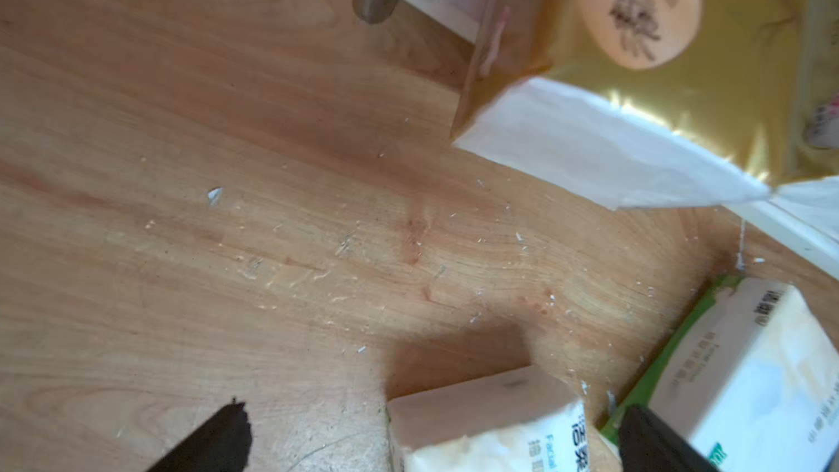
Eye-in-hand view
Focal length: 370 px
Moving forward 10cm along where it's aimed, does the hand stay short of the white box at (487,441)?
No.
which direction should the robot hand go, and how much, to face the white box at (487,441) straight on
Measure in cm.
Right by 2.6cm, down by 6.8cm.
